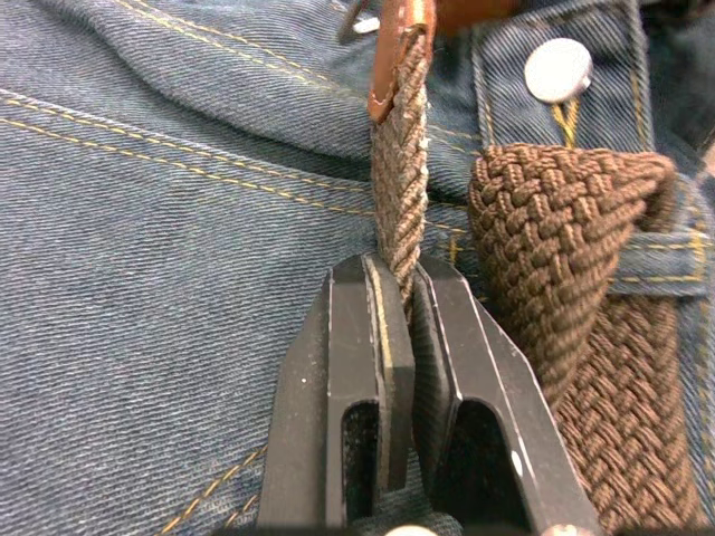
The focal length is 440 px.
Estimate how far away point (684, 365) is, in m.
0.09
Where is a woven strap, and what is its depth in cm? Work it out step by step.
Location: (554, 211)
Edge pixels: (568, 150), (598, 511)
Span in the image = √((598 - 568)² + (511 - 150)²) = 362 px
Physical span ≈ 6.5 cm
Depth = focal length × physical span / span in the image = 440 × 6.5 / 362 = 7.9 cm
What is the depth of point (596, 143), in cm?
10.9
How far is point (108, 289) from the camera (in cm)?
9.4
